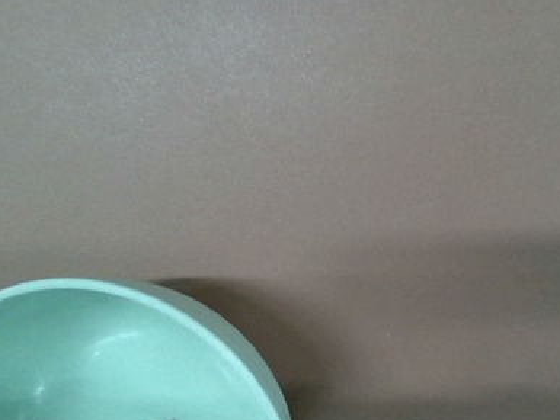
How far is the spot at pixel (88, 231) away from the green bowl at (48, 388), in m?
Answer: 0.062
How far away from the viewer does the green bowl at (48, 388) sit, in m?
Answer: 0.217
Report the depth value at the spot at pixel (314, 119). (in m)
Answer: 0.205
